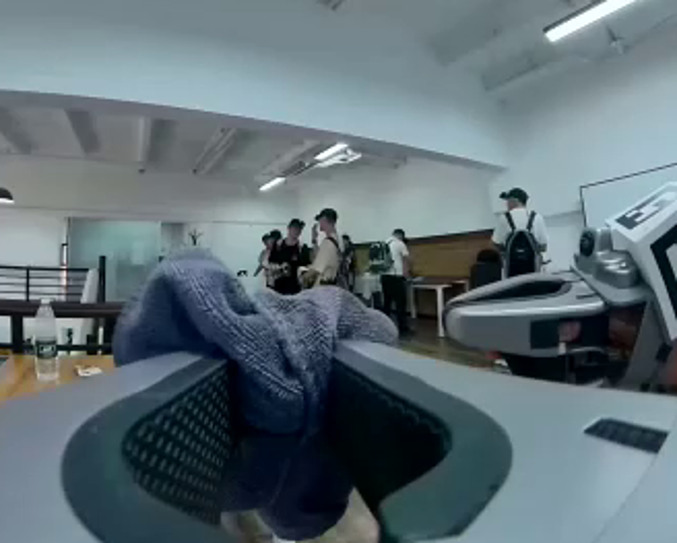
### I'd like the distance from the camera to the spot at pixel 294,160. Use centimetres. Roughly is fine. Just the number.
521

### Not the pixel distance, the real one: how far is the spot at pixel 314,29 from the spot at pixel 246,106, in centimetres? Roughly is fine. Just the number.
103

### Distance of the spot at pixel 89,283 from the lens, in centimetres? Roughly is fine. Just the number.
464

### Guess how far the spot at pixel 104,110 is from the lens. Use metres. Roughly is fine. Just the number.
1.32

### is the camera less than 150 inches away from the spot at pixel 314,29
yes

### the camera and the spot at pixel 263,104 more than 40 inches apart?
yes

